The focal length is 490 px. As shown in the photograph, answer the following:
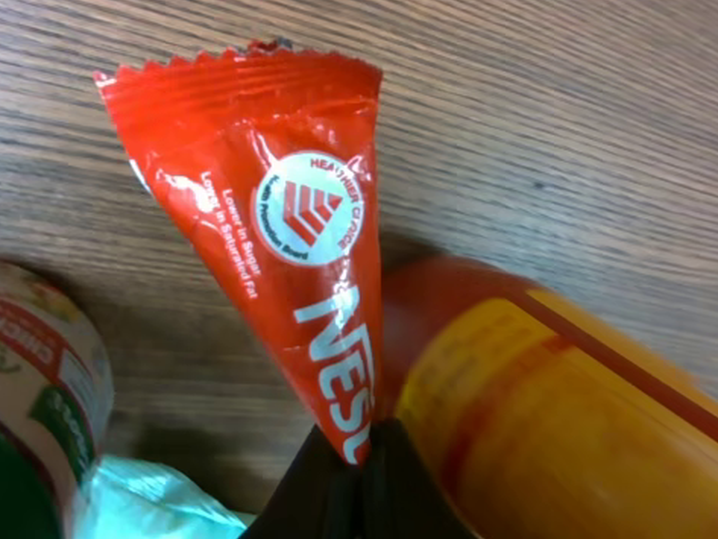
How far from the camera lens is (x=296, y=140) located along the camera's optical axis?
0.063 m

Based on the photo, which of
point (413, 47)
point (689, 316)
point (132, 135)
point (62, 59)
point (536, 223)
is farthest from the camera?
point (689, 316)

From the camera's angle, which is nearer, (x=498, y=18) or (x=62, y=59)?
(x=62, y=59)

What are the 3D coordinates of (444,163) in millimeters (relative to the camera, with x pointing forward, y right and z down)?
(153, 26, -33)

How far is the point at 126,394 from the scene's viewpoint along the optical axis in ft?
0.454

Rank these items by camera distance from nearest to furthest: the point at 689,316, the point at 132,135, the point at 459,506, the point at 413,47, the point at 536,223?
the point at 132,135
the point at 459,506
the point at 413,47
the point at 536,223
the point at 689,316

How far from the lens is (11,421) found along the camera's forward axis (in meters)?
0.072

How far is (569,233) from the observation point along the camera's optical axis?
0.176 meters

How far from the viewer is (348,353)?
7.1 cm

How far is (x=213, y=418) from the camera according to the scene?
149 millimetres

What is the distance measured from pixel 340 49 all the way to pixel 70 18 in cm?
6.6

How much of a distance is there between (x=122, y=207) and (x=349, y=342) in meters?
0.086

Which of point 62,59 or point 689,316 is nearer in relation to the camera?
point 62,59

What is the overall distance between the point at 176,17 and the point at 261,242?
8.8 centimetres

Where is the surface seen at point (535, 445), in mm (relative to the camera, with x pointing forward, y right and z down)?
(83, 30, 30)

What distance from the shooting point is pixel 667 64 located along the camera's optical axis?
172 mm

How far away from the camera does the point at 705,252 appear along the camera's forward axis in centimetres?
20.1

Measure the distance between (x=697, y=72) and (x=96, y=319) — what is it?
0.216 meters

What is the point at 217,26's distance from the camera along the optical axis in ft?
0.407

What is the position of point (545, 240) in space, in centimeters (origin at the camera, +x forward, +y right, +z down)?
(17.3, 6.6, -1.0)

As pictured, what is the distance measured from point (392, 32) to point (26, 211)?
10.7 centimetres

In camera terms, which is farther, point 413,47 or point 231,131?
point 413,47

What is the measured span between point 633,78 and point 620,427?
13.8cm
